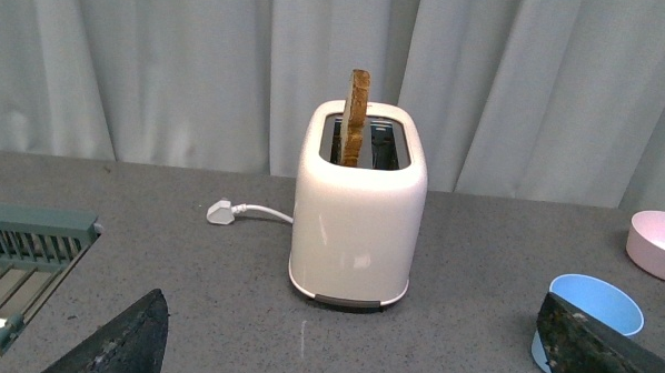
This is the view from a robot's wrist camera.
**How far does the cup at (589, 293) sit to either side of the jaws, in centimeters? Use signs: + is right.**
26.4

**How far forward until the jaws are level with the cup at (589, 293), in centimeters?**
25.8

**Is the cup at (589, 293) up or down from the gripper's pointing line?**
down

